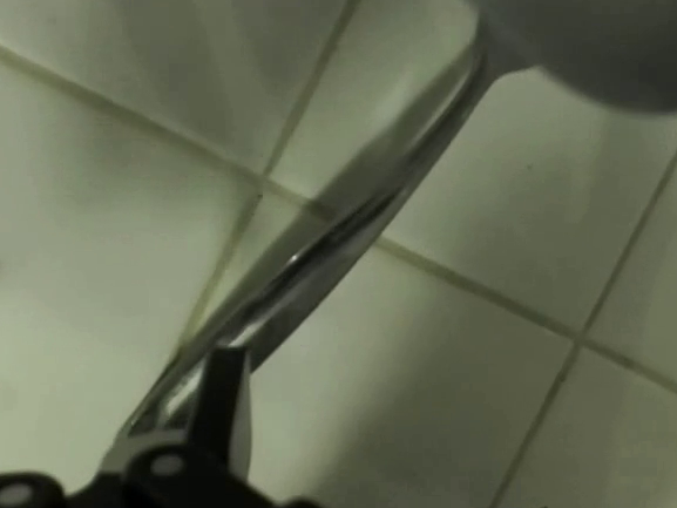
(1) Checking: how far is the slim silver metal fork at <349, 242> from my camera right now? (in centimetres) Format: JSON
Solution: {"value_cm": 20.3}
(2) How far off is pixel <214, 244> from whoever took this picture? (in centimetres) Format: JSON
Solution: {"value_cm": 18.8}
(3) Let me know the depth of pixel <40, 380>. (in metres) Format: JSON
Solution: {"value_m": 0.179}
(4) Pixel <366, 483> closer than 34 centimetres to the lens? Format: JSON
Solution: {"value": true}
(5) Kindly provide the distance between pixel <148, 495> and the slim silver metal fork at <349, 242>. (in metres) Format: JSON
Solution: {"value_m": 0.107}
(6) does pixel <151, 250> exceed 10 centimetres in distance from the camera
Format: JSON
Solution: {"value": true}
